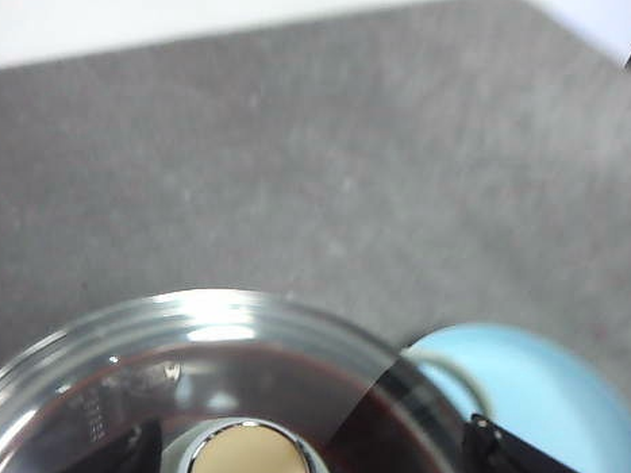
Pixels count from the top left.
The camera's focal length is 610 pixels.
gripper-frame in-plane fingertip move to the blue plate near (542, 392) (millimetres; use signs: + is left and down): [-177, 153]
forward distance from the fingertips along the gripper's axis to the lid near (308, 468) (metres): 0.06
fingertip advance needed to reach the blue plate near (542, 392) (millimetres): 310
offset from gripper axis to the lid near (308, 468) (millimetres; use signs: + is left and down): [2, 48]
